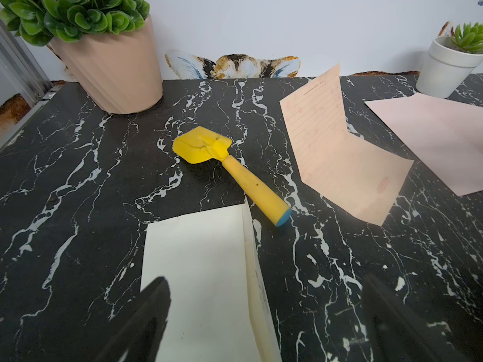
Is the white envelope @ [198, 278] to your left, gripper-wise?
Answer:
yes
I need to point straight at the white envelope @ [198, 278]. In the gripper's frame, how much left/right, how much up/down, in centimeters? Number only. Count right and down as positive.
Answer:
(-6.4, 9.0)
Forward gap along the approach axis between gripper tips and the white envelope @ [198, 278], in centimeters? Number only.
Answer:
7.2
